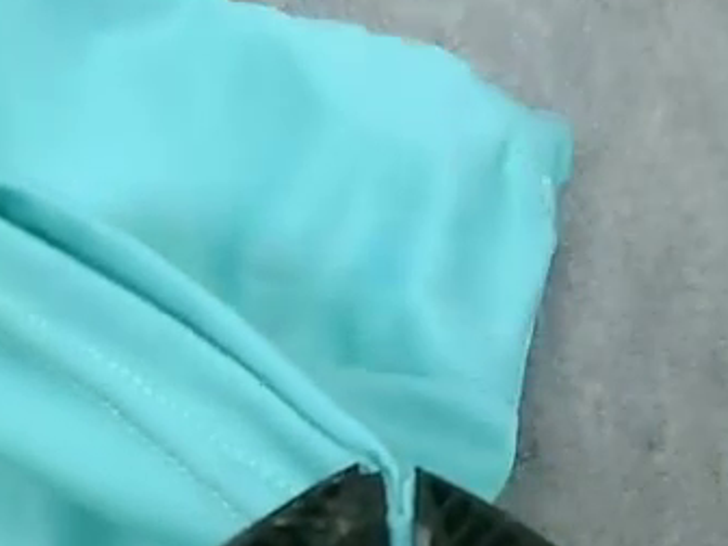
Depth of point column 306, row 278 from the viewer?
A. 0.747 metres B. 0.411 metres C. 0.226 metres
C. 0.226 metres

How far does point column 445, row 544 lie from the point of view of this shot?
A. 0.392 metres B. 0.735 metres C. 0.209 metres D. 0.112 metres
D. 0.112 metres

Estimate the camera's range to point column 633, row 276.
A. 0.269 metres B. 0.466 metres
A. 0.269 metres

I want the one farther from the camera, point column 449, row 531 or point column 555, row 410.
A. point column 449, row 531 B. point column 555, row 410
B. point column 555, row 410

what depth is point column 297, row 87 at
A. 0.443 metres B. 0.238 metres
B. 0.238 metres

